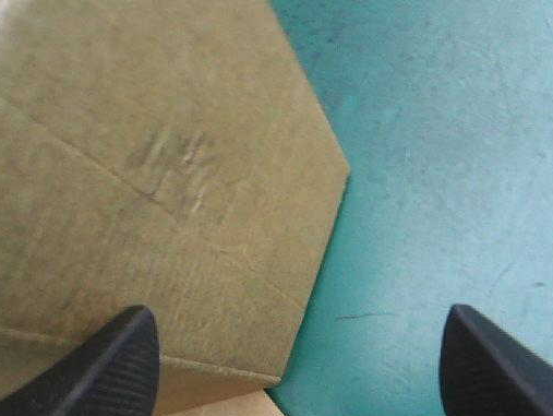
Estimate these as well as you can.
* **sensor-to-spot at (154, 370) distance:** 0.120 m
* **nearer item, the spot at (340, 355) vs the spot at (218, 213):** the spot at (218, 213)
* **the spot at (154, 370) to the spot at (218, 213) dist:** 0.048 m
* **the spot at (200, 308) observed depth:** 0.156 m
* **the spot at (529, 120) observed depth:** 0.238 m
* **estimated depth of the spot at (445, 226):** 0.235 m
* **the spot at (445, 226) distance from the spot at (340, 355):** 0.072 m
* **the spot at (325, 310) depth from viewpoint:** 0.240 m
